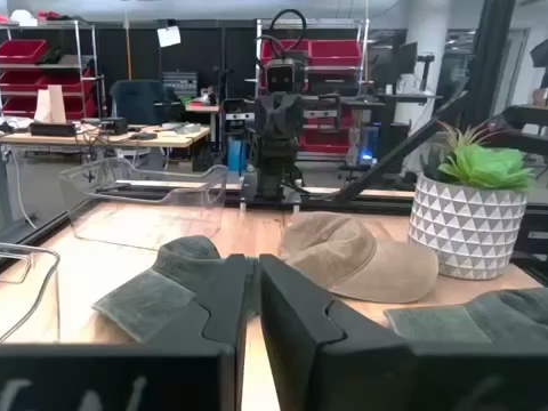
Operator: Would a gripper entering from the left border of the photo reach the tan hat at (370, 268) sooner than one entering from the right border?
Robot: no
Operator: If a tracker's offset is estimated x minus true x (rightward positive), and it put the estimate on the dark hat at (507, 315) when the truth was the tan hat at (370, 268), is the offset positive or negative?
Robot: positive
